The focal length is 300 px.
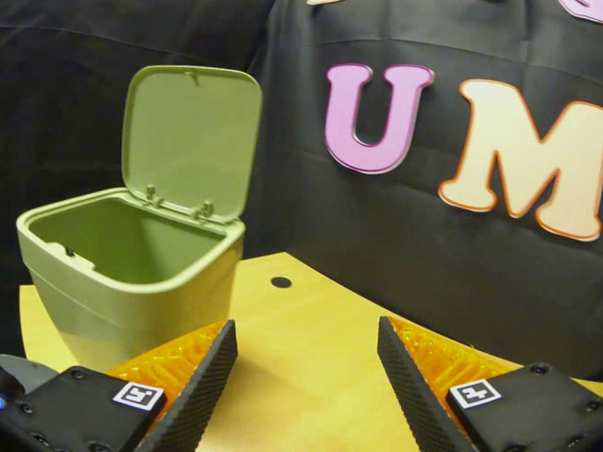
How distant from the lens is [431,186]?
22.21 inches

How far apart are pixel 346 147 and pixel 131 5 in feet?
2.832

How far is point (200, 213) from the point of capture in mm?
316

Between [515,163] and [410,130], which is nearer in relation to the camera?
[515,163]

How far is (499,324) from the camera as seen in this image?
0.476 m

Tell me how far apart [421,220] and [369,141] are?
251mm

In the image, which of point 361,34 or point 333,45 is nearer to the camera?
point 361,34

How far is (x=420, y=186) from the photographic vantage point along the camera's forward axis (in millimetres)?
584

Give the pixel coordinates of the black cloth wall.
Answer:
(74, 42)

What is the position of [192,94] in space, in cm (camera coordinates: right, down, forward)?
(-11.8, -15.5, 26.0)

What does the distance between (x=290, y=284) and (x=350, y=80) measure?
2.087 feet

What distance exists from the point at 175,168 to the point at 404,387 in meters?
0.319

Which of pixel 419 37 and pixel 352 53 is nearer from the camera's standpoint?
pixel 419 37

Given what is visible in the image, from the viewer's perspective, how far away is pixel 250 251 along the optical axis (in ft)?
3.522

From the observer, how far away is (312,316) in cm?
63.3

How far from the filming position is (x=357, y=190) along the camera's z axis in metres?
0.714

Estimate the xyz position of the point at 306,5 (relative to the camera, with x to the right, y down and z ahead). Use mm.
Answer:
(14, -874, 734)

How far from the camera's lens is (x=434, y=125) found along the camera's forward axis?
532 millimetres
